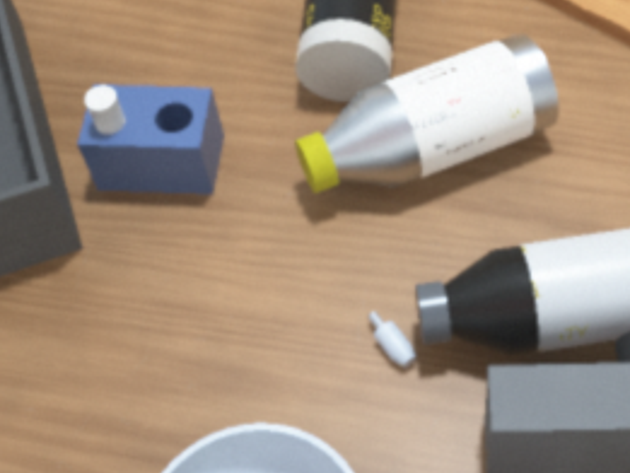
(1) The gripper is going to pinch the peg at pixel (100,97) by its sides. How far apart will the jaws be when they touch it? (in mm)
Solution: 16
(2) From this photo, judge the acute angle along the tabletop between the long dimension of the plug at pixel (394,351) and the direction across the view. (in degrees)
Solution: 57
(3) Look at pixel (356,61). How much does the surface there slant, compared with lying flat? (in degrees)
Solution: 90
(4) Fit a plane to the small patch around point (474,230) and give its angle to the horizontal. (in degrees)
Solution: 0
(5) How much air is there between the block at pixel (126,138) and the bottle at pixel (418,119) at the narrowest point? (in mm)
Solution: 47
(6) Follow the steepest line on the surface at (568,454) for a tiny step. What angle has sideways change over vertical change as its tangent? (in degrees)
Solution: 0
